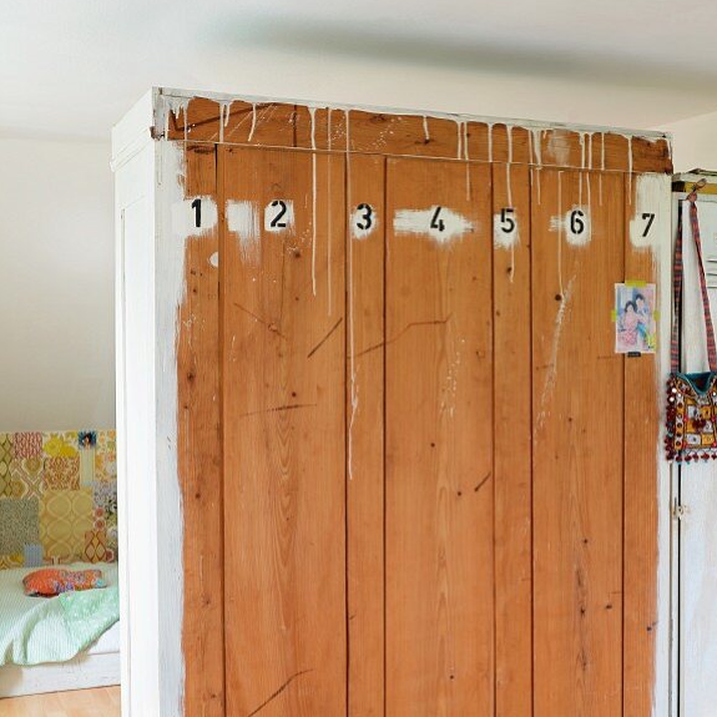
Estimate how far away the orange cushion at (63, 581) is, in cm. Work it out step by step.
Edges: (23, 587), (103, 573)
Actual size ≈ 38.7 cm
Apparent size = sqrt((103 - 23)^2 + (587 - 573)^2) = 81 px
Focal length ≈ 1170 px
Depth = focal length * actual size / apparent size = 1170 * 38.7 / 81 = 559.0 cm
